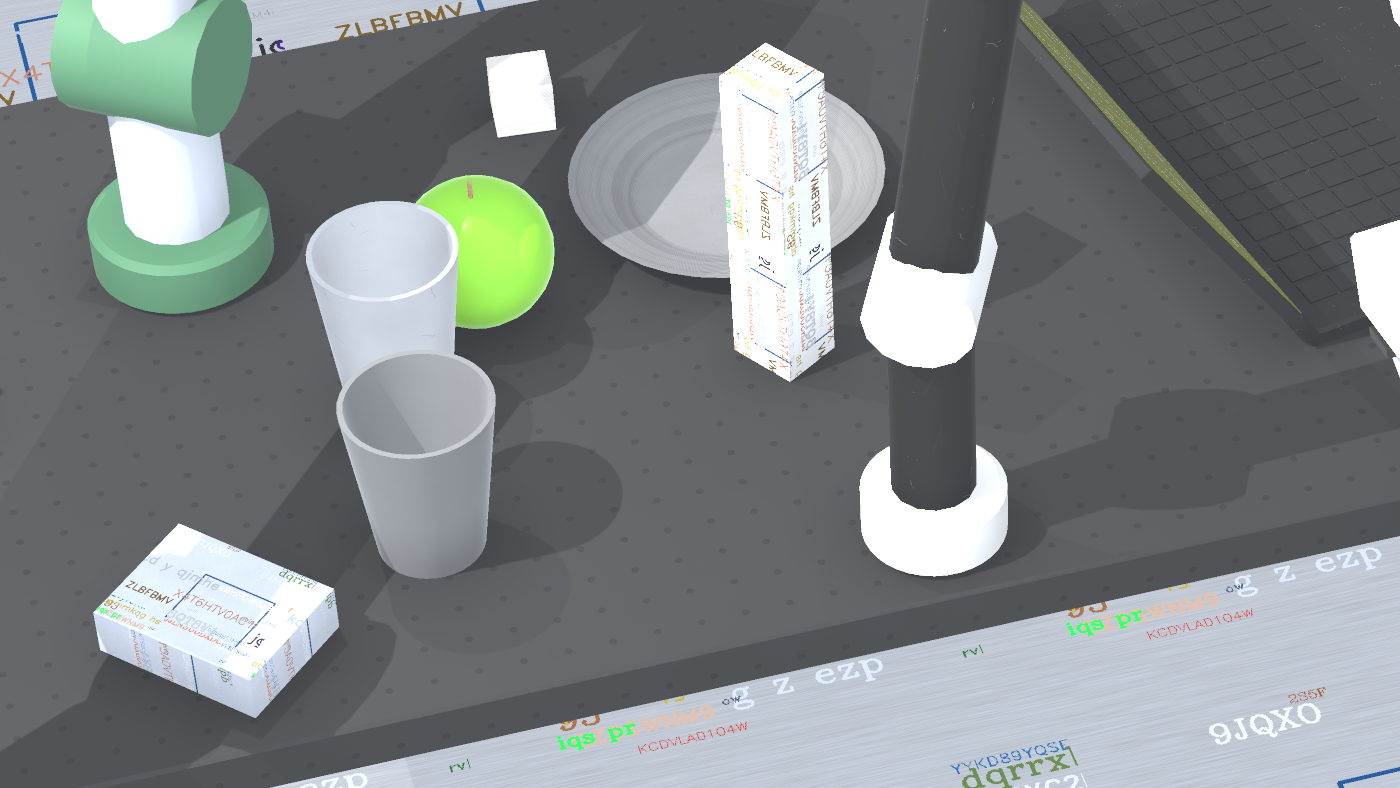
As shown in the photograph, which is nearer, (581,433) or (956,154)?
(956,154)

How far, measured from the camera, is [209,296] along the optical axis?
2.647m

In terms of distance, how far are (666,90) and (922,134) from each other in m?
0.461

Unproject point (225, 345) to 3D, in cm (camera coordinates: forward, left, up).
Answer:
(263.6, 25.5, 2.6)

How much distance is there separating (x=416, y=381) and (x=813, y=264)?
222 millimetres

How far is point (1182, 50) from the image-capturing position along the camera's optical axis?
108.68 inches

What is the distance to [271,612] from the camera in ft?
8.023

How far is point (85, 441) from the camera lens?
2586 millimetres

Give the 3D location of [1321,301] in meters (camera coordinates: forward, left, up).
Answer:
(2.602, -0.330, 0.049)

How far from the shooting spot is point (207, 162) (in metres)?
2.621

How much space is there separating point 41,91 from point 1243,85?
1633 mm

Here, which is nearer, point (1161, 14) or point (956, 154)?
point (956, 154)

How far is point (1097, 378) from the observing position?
2584 millimetres

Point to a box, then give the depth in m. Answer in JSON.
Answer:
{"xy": [777, 210], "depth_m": 2.514}

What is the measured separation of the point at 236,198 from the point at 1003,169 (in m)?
0.422

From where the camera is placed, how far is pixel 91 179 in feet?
8.999

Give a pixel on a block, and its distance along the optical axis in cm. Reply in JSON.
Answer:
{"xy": [521, 93], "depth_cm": 273.3}

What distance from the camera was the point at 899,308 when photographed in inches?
93.13

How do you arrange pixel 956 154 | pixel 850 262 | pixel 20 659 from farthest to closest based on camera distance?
pixel 850 262
pixel 20 659
pixel 956 154
